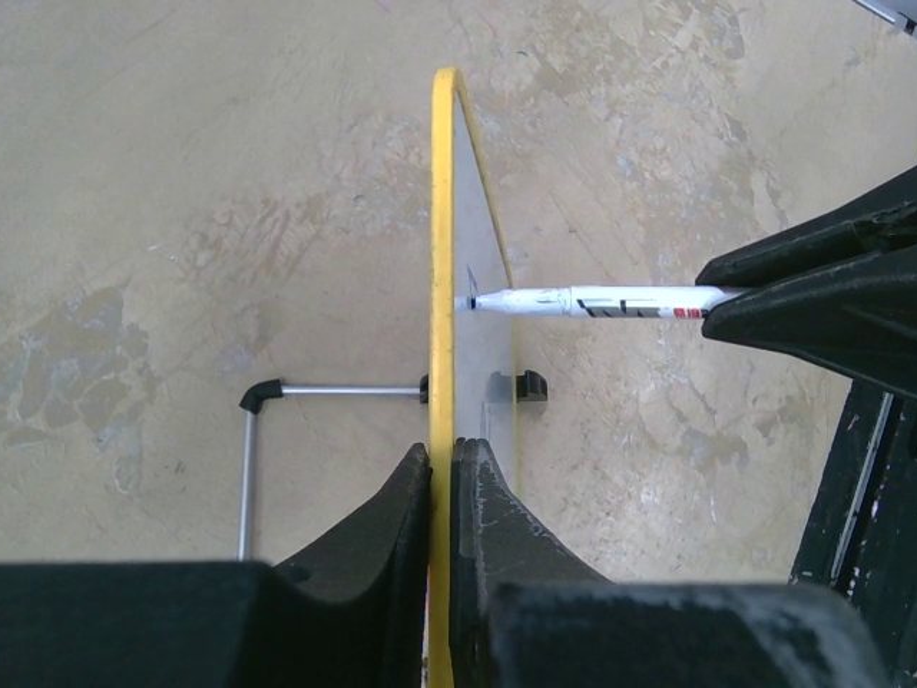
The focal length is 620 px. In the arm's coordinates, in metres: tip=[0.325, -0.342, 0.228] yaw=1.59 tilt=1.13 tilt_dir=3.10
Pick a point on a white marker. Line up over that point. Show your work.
White marker: pixel (581, 301)
Spot straight below the gripper: (420, 494)
Gap right in the picture ≈ 0.039 m
Gap up in the picture ≈ 0.047 m
Picture right, in the arm's axes = (cos(yaw), sin(yaw)) = (cos(1.59), sin(1.59)) = (-0.019, 1.000)
Picture up, in the arm's axes = (-sin(yaw), cos(yaw)) = (-1.000, -0.019)
Move = gap right × picture right + gap up × picture up = 0.039 × (-0.019, 1.000) + 0.047 × (-1.000, -0.019) = (-0.048, 0.038) m
Target = tip + move = (0.325, -0.342) + (-0.048, 0.038) = (0.277, -0.304) m
Distance to move = √((-0.048)² + 0.038²) = 0.061 m
Lined up before the move (within 0.02 m)? 0.061 ≥ 0.02, so no
